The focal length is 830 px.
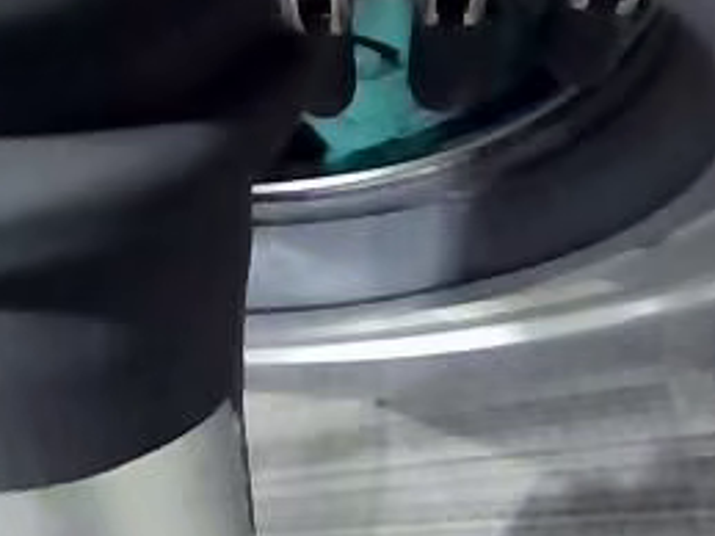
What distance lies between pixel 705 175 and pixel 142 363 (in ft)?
0.854

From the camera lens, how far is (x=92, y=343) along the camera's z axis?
0.068m

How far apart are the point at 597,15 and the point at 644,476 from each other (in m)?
0.549

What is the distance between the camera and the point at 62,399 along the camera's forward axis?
7.2 cm

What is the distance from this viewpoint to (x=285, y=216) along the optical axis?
44.1 centimetres

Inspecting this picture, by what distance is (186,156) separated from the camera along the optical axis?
6.1 cm

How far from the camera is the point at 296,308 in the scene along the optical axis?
46.9 centimetres

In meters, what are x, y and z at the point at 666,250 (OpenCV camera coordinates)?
(0.134, -0.008, 0.366)

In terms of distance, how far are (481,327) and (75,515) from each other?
38.6 centimetres

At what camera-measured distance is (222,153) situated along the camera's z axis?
6.4 cm

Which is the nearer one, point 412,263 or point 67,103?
point 67,103

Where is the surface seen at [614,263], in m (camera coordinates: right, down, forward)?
(0.119, -0.002, 0.389)

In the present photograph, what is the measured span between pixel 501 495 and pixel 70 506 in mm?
633

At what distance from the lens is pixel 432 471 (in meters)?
0.725

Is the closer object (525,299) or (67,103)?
(67,103)

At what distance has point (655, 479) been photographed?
2.016ft

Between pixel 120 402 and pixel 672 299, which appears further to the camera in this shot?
pixel 672 299
